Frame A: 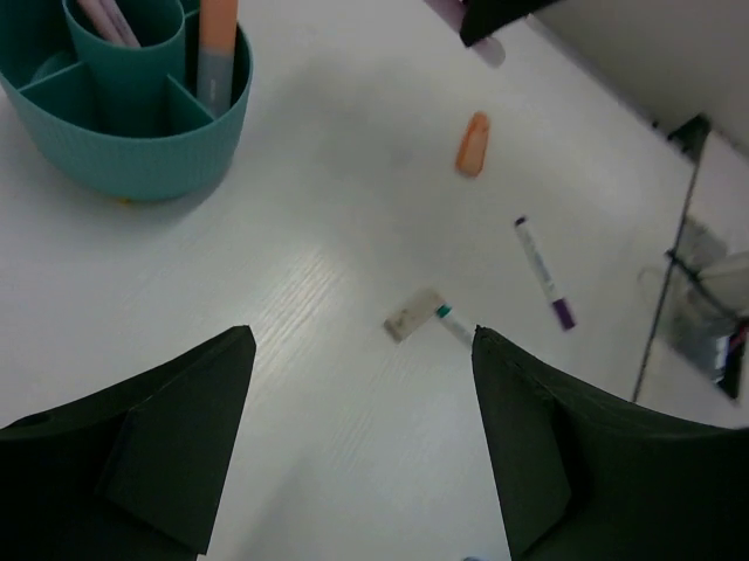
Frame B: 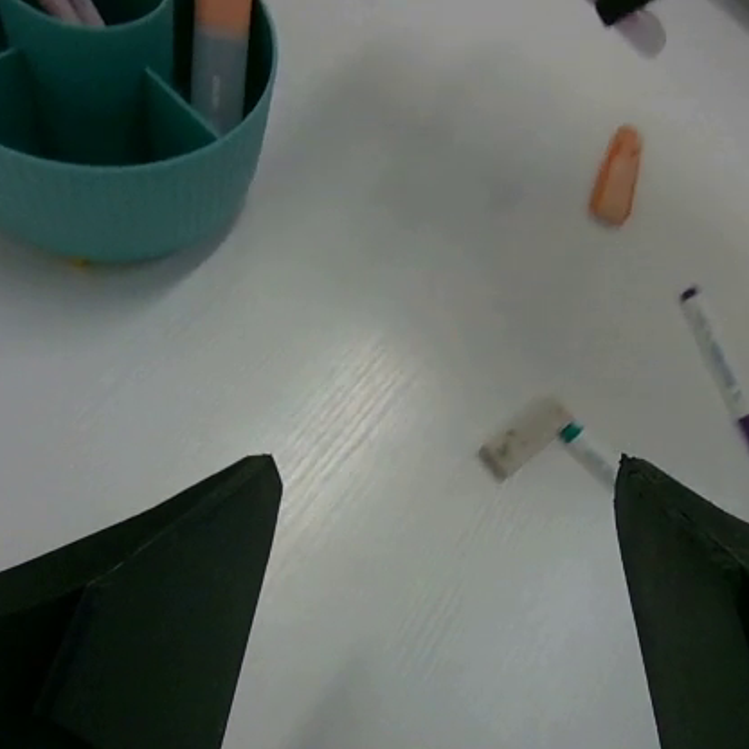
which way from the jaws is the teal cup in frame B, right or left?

Left.

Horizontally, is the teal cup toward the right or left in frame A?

Left.

